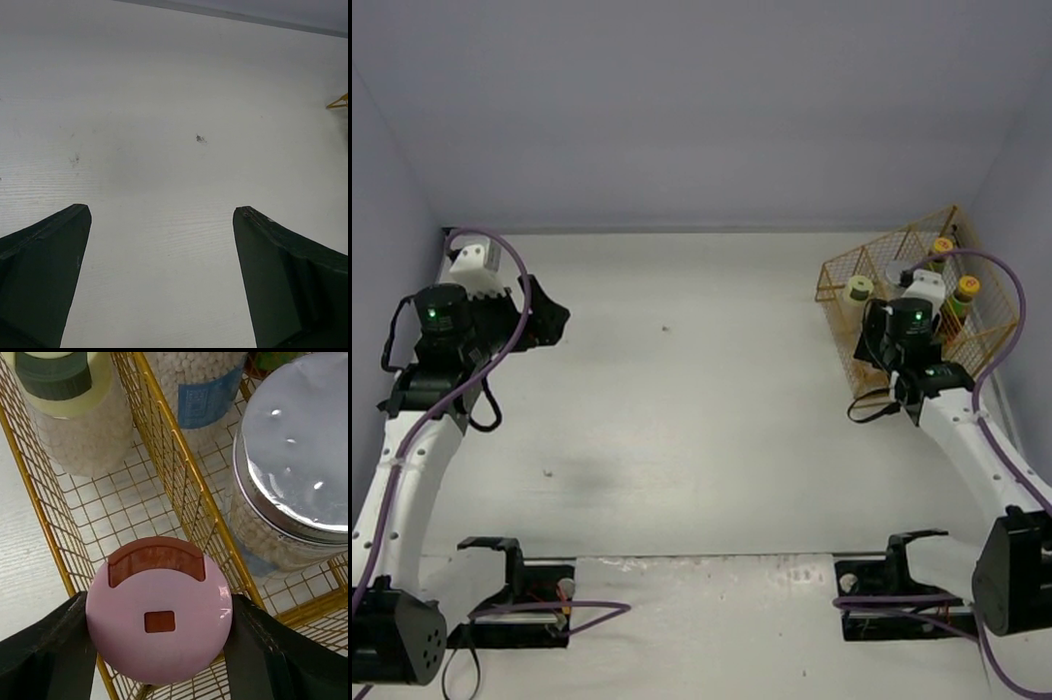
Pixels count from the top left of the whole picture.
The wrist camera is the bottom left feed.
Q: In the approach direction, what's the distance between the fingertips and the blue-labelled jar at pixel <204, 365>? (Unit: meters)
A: 0.082 meters.
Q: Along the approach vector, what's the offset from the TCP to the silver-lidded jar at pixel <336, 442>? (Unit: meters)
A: 0.010 meters.
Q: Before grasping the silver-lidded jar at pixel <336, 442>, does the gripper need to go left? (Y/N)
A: N.
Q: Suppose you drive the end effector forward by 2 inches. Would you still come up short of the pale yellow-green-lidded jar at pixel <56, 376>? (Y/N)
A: Y.
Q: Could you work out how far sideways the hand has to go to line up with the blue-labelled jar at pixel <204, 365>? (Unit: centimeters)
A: 1.8 centimeters right.
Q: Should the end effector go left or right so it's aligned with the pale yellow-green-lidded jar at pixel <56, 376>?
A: Left.
